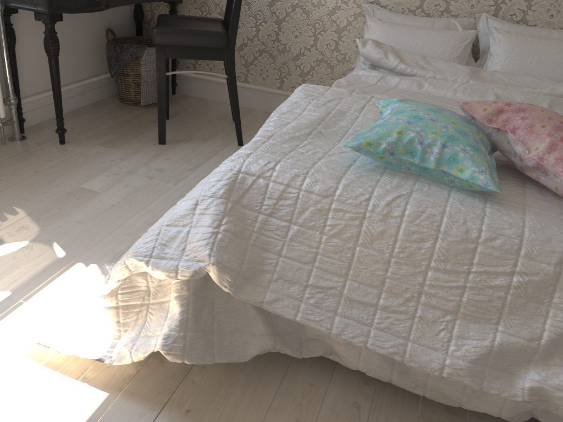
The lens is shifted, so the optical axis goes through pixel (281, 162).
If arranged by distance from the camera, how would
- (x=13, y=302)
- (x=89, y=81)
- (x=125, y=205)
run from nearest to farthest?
(x=13, y=302) → (x=125, y=205) → (x=89, y=81)

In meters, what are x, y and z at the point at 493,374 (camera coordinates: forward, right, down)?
(0.99, 0.44, 0.44)

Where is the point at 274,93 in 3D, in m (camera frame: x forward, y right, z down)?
(3.04, -0.05, -0.43)

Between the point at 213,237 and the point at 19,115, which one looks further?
the point at 19,115

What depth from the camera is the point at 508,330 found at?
3.28 feet

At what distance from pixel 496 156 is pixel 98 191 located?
1.51m

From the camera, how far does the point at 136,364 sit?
4.03 feet

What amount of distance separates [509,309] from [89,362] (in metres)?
1.00

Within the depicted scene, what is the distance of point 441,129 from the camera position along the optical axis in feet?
3.87

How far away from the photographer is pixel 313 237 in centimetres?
113

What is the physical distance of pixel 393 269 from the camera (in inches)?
42.3

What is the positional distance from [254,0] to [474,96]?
4.86 feet

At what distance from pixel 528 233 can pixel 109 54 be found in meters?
2.50

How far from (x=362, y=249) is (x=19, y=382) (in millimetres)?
869

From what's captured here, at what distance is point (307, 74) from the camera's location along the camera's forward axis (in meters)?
2.93

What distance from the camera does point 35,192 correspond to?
1.95 m

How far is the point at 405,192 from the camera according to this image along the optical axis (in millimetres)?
1127

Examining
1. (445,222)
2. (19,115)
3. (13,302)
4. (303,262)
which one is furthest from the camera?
(19,115)

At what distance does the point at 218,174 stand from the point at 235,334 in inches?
15.3

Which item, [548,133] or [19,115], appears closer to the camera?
[548,133]

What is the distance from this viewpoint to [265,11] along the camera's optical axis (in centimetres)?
288

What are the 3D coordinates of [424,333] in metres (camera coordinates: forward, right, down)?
(1.04, 0.31, 0.37)

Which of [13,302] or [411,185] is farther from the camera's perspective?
[13,302]
